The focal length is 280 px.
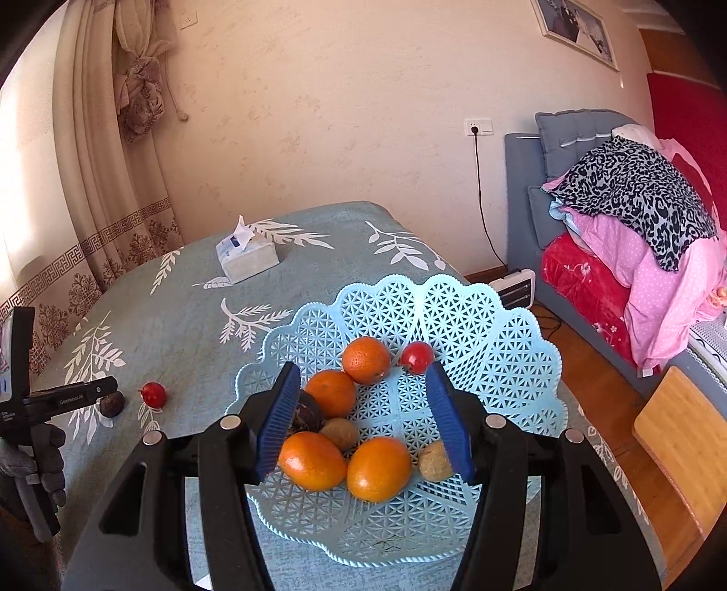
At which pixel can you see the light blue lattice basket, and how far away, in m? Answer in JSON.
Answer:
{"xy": [500, 364], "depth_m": 0.180}

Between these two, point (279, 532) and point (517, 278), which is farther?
point (517, 278)

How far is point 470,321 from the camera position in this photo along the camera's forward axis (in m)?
0.212

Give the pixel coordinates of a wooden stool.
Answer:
(682, 437)

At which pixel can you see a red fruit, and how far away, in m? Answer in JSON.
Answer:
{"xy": [417, 356], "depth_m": 0.209}

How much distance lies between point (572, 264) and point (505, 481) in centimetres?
134.6

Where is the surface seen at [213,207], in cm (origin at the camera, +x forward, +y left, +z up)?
(110.9, 67.2, 41.3)

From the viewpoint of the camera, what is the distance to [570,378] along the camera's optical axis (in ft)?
2.959

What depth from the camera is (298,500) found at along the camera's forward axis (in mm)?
127

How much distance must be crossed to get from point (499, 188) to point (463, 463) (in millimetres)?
1604

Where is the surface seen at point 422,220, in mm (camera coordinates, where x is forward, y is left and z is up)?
(1344, -314, 392)

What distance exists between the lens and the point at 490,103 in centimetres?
107.7

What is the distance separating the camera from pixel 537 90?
103.4 cm

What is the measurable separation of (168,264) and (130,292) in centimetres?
12.2

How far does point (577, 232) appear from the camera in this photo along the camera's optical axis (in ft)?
3.190

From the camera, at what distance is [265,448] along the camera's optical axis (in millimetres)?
70

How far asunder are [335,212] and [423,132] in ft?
2.862

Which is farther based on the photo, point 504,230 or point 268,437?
point 504,230

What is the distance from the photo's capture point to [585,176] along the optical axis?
3.050 feet

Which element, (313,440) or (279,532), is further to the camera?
(313,440)
